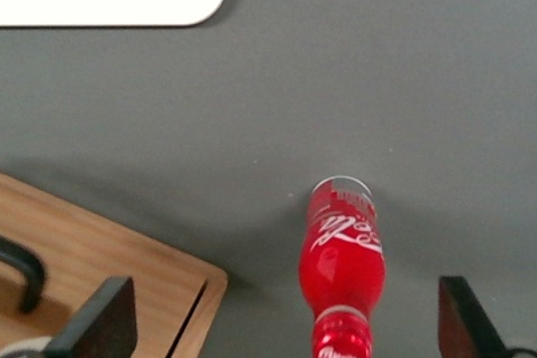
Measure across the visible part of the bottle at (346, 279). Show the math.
Actual size ≈ 4.9 cm
Edge pixels: (299, 279), (384, 279)
Size in the image = 384 - 299 = 85 px
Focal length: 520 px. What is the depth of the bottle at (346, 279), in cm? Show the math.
Distance from the camera = focal length * actual size / size in the image = 520 * 4.9 / 85 = 30.0 cm
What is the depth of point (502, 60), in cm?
39.1
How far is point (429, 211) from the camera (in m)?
0.415
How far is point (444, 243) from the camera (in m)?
0.419
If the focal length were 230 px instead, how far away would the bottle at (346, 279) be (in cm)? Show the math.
Distance from the camera = focal length * actual size / size in the image = 230 * 4.9 / 85 = 13.3 cm
